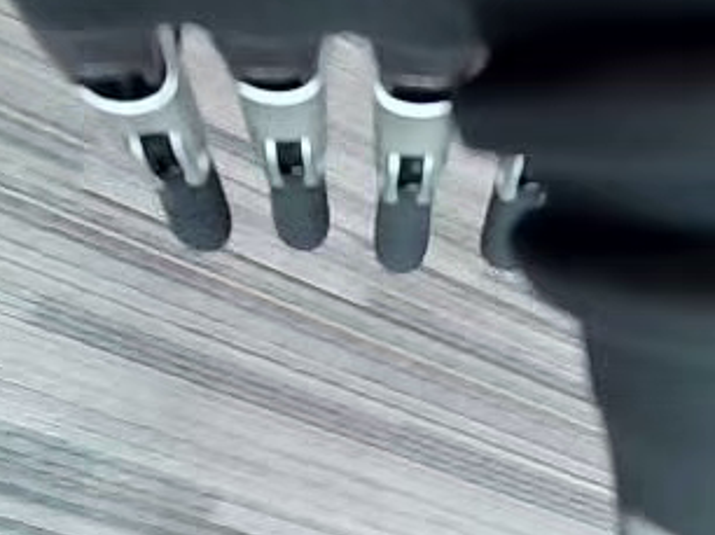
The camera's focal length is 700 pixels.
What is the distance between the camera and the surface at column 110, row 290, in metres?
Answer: about 0.53 metres
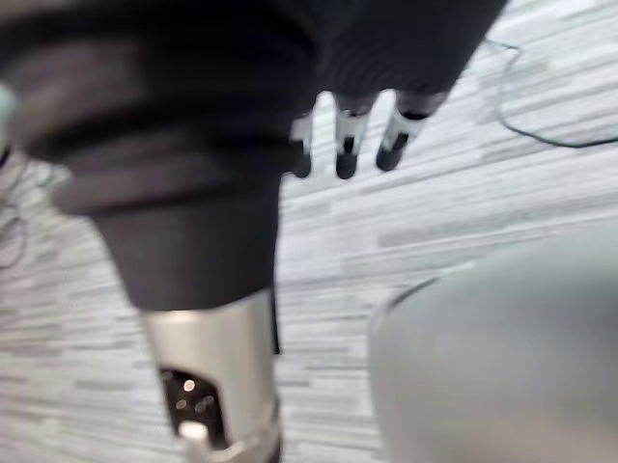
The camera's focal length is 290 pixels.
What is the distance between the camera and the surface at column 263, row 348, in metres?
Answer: about 0.07 metres
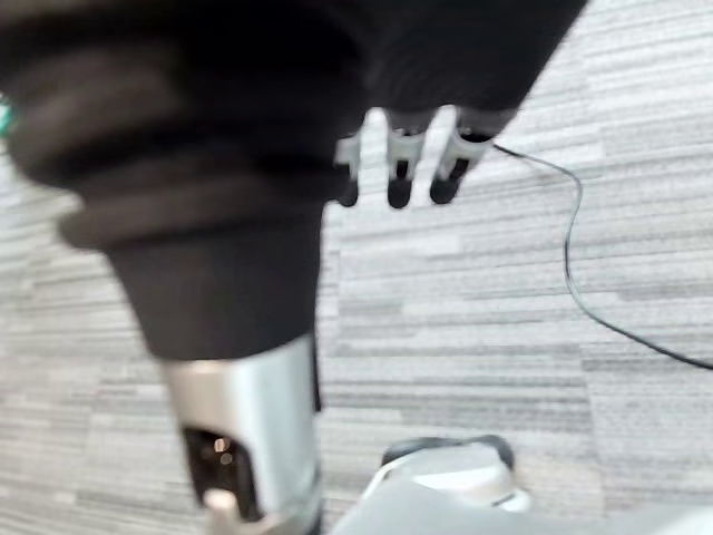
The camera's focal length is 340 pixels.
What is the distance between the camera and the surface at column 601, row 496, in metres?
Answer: about 0.42 metres
